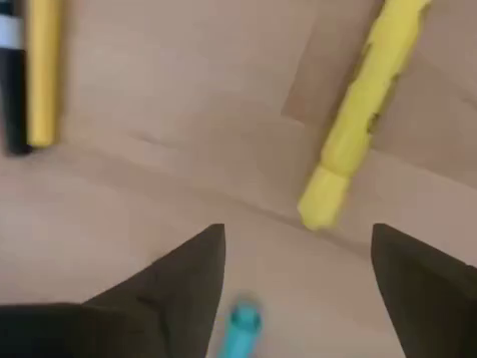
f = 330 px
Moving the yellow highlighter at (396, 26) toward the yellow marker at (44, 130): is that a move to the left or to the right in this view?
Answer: left
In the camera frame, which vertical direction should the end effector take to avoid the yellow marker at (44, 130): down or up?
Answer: down
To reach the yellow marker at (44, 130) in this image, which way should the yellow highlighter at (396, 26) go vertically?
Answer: down
